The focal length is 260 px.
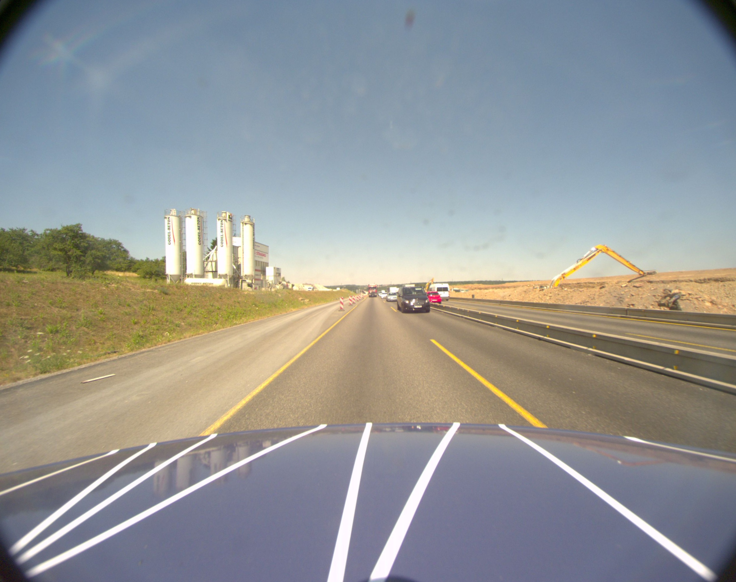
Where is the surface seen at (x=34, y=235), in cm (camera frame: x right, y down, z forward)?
(-9688, -1700, 7484)

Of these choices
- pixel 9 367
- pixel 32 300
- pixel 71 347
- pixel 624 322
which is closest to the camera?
pixel 9 367

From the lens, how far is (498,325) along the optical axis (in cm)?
1008

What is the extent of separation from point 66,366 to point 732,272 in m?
54.8

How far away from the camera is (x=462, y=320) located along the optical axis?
13484 mm

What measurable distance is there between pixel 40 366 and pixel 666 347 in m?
16.0

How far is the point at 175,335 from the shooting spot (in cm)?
1265

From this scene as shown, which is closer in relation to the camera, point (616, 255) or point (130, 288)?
point (130, 288)

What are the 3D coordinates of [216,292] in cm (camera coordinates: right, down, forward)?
(-1286, -14, 2175)

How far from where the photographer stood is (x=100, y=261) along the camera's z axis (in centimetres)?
5679

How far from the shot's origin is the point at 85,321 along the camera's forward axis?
10040mm

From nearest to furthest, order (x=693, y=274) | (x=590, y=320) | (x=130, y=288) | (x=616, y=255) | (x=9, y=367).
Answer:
(x=9, y=367) → (x=590, y=320) → (x=130, y=288) → (x=693, y=274) → (x=616, y=255)

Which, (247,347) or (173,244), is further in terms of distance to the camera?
(173,244)

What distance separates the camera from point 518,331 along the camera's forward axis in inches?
335

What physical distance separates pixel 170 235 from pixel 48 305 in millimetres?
52466

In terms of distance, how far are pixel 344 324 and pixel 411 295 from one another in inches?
319

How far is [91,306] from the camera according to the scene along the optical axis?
445 inches

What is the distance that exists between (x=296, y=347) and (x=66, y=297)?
1115cm

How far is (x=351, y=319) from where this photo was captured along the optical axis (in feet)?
52.2

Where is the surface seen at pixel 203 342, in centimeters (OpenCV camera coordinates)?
(-629, 182, 978)

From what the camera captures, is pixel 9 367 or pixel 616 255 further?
pixel 616 255

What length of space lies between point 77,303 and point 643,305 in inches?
1182

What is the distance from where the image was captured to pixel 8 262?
54043mm
